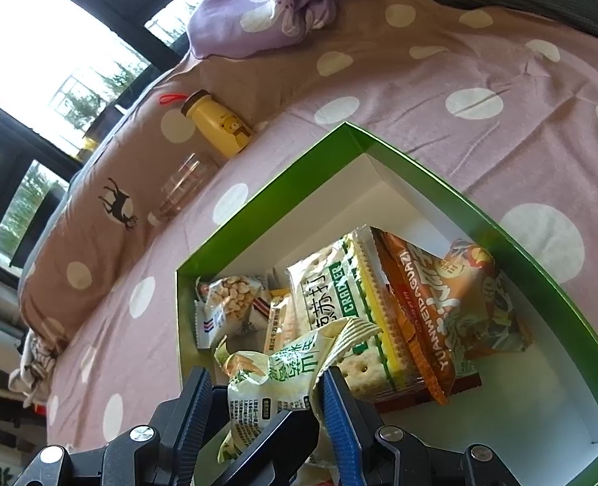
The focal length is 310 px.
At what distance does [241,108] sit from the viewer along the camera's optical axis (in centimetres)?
53.3

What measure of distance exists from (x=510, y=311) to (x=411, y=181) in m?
0.106

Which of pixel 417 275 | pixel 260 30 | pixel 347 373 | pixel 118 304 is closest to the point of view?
pixel 417 275

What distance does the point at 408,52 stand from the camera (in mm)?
422

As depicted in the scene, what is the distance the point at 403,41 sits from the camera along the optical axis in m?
0.454

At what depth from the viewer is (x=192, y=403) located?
3.34 inches

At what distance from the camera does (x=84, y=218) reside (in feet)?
1.822

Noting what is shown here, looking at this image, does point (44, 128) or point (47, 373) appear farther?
point (44, 128)

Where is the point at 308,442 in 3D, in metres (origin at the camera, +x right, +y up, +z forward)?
(0.005, -0.062, 0.085)

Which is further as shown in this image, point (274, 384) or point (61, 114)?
point (61, 114)

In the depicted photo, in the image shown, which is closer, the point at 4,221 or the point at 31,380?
the point at 31,380

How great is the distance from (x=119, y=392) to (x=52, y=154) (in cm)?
108.4

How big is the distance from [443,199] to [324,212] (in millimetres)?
131

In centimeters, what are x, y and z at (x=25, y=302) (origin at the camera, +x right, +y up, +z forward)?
(-69.2, -12.2, 56.5)

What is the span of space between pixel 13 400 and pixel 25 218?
86.1 centimetres

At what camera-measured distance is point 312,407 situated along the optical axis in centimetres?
10.0

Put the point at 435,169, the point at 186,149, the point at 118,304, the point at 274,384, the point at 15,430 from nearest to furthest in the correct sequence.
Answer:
the point at 274,384, the point at 435,169, the point at 118,304, the point at 186,149, the point at 15,430

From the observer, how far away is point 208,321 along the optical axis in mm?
240

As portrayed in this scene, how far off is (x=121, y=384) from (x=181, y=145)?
43.1 cm

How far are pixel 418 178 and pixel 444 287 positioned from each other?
0.281 feet

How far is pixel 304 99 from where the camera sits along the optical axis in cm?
49.0

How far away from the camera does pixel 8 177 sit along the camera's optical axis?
2.817ft

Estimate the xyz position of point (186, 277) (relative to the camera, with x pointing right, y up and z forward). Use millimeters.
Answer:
(-102, -30, 274)
